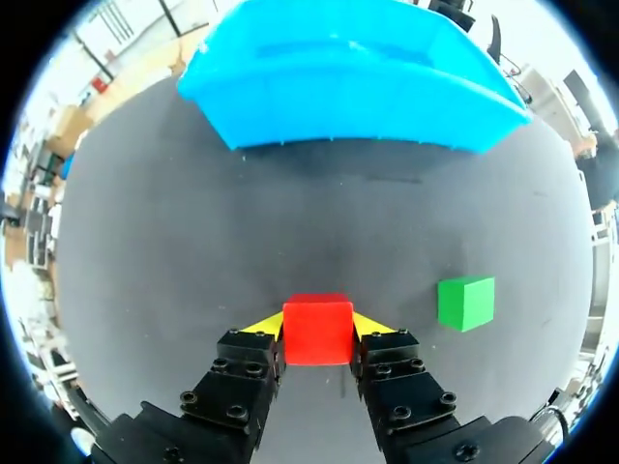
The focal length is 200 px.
est. distance the blue box at column 348, row 68 to the red cube at column 317, row 331: 11.9 cm
the blue box at column 348, row 68 z-depth: 6.7 cm
further back: the red cube at column 317, row 331 or pixel column 217, row 226: Pixel column 217, row 226
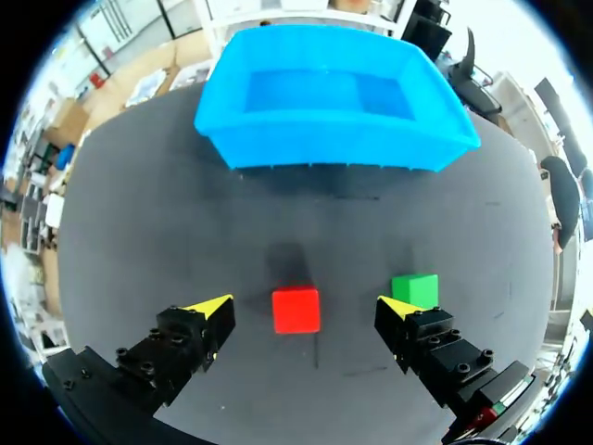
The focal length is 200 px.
est. distance the green cube at column 416, row 290 to the red cube at column 296, row 309: 9.0 cm
the green cube at column 416, row 290 z-depth: 12.6 cm
further back: pixel column 355, row 187 or pixel column 263, row 154: Pixel column 355, row 187
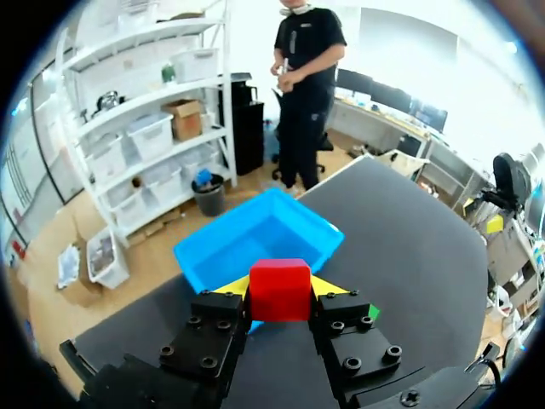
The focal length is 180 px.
est. distance pixel column 349, row 72 to pixel column 185, row 267: 315.1 cm
the red cube at column 279, row 288 z-depth: 8.7 cm
further back: pixel column 349, row 72 or the blue plastic box at column 256, row 243: Pixel column 349, row 72
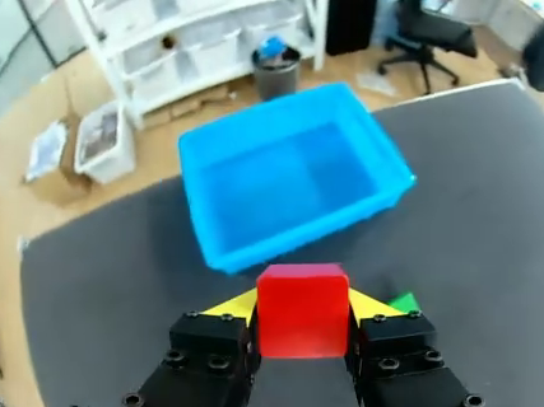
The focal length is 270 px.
est. distance the red cube at column 303, row 312 to the blue plastic box at column 294, row 177: 27.1 cm
the red cube at column 303, row 312 z-depth: 8.9 cm
further back: pixel column 171, row 85 or pixel column 306, row 246: Pixel column 171, row 85
